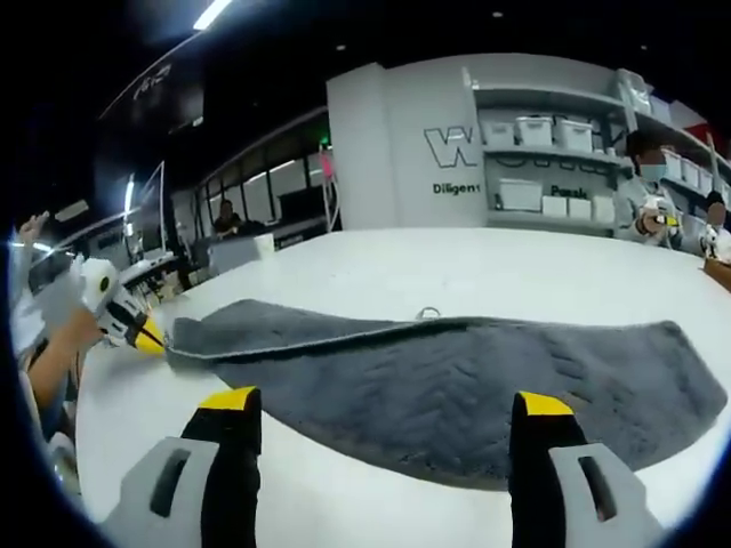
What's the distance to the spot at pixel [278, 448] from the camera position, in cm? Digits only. 13.9
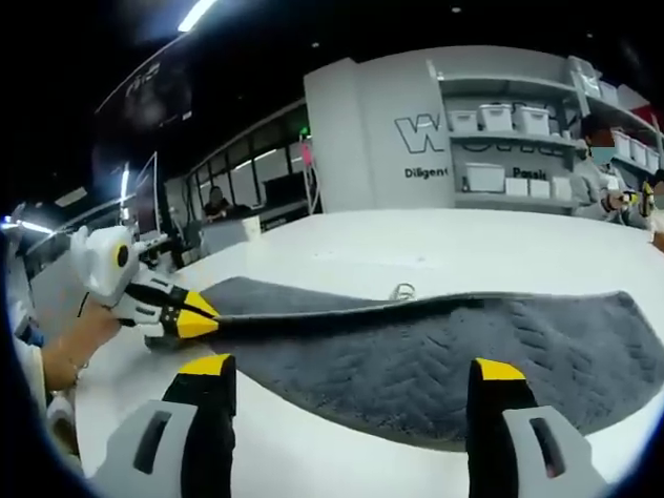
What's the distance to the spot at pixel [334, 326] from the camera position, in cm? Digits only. 23.4
